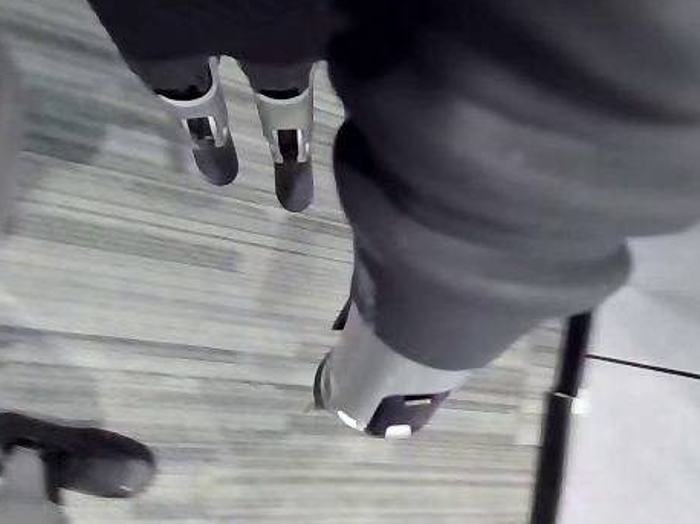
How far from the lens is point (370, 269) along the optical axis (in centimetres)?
7.1

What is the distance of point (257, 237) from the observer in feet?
1.95

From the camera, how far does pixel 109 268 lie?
1.748ft

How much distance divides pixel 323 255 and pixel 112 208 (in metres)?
0.26

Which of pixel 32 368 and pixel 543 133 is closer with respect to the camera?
pixel 543 133

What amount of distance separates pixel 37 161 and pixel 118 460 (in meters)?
0.35

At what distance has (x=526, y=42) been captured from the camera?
43 millimetres

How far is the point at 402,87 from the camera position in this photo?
5.1cm

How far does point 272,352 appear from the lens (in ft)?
2.00

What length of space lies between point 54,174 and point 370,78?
565 mm

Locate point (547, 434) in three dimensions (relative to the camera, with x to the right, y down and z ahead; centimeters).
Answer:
(33.9, 29.5, 79.7)

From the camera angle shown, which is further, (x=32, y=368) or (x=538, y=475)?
(x=538, y=475)

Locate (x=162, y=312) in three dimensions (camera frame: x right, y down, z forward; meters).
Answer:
(-0.224, 0.060, 0.556)

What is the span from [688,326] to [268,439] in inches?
22.94

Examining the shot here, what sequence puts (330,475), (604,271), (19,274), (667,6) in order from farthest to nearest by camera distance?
(330,475), (19,274), (604,271), (667,6)

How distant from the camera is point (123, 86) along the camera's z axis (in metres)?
0.53

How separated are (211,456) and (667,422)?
0.60 m

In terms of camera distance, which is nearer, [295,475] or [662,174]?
[662,174]

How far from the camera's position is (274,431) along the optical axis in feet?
2.02

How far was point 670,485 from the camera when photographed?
2.012 ft

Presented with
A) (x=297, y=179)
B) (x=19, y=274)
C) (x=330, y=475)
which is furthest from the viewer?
(x=330, y=475)

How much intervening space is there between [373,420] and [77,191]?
51.8cm

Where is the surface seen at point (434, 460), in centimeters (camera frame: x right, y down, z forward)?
(13.1, 30.4, 71.4)
